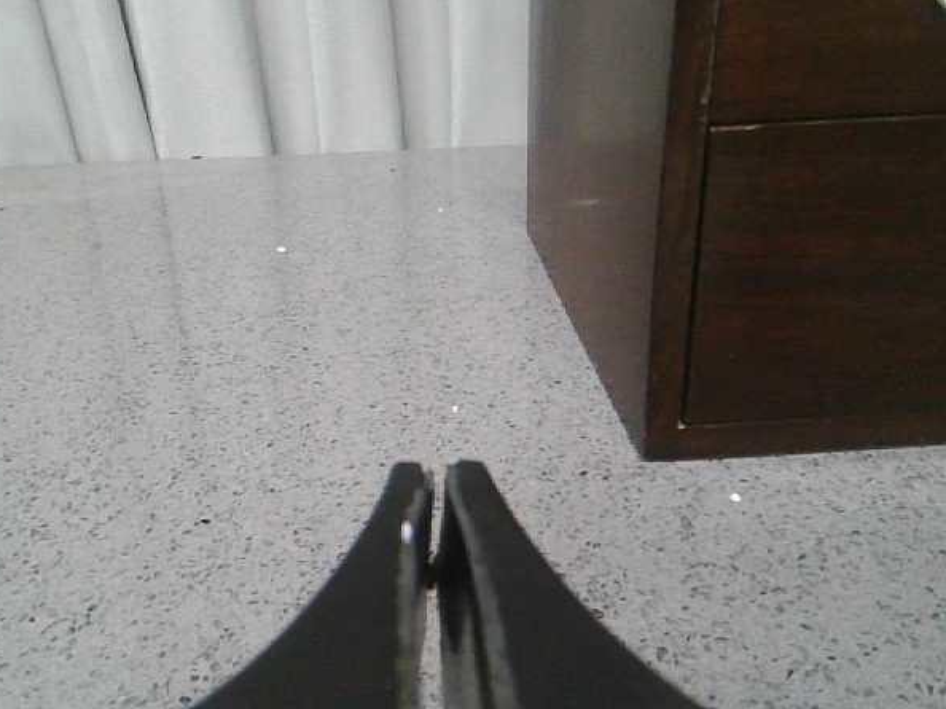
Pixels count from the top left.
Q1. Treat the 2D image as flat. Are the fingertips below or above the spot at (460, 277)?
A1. The fingertips appear below the spot at (460, 277) in the 2D image.

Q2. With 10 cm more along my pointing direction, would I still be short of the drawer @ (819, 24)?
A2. Yes

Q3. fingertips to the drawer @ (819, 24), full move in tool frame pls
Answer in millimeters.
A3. The gripper should go 107 mm right, 65 mm up and 131 mm forward.

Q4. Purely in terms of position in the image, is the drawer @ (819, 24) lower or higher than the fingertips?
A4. The drawer @ (819, 24) is higher in the image.

